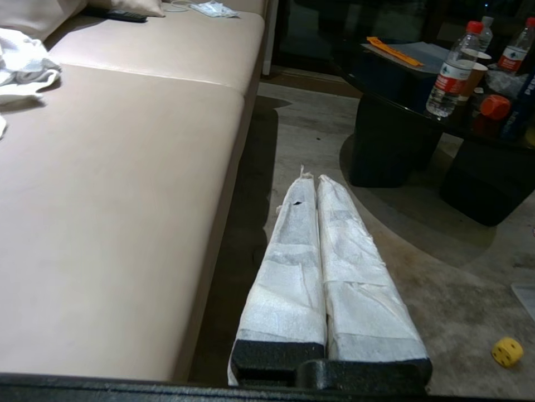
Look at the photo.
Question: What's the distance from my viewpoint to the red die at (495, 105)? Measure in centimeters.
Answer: 92.3

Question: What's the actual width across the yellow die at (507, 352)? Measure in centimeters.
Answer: 7.3

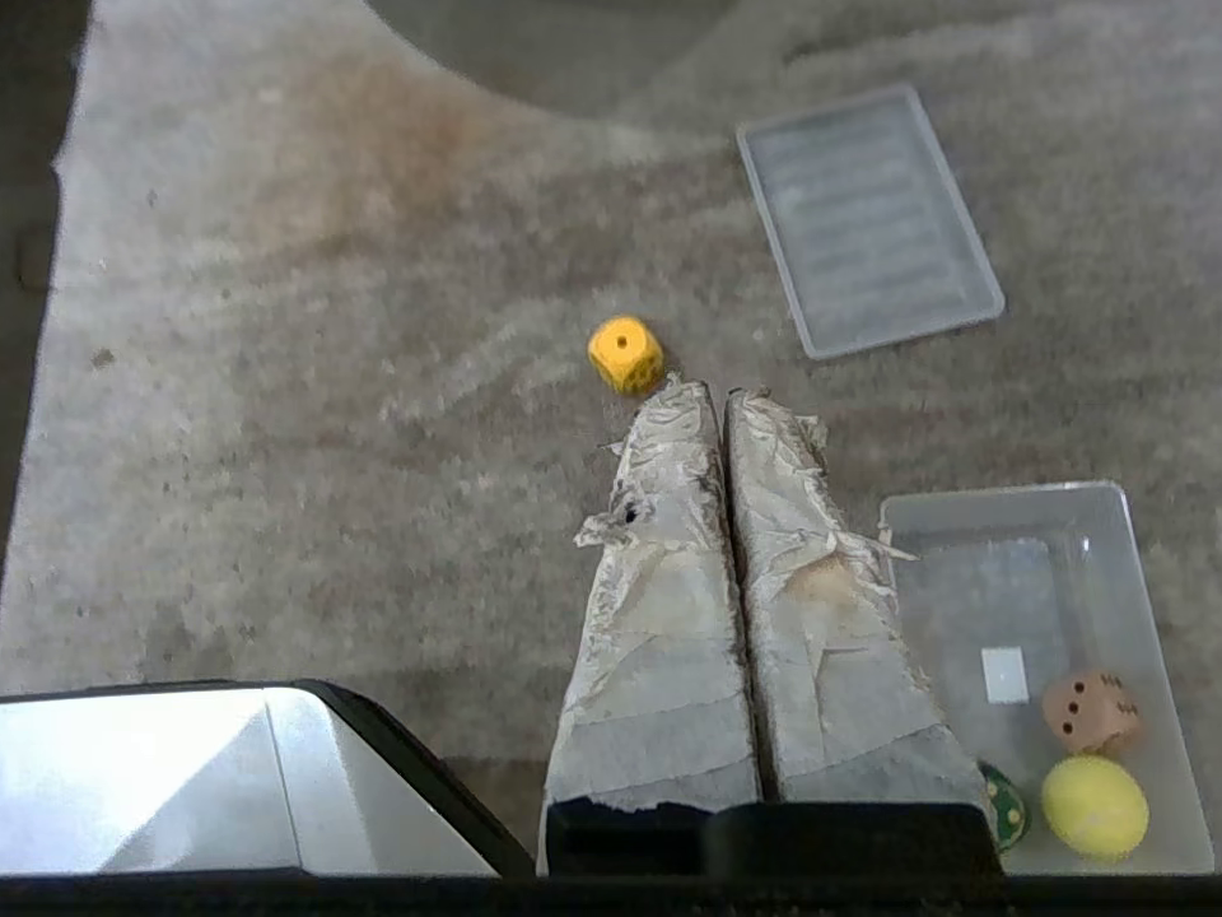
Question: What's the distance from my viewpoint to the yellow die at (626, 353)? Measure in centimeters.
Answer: 71.1

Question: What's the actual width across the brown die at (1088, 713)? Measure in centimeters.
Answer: 5.9

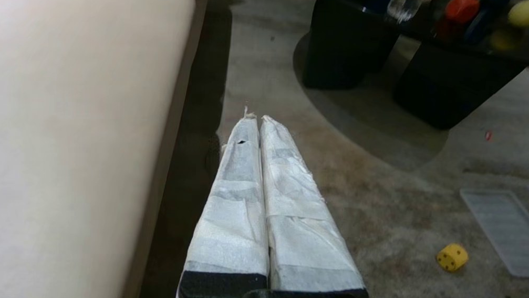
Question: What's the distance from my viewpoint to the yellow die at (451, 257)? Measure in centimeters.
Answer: 83.1

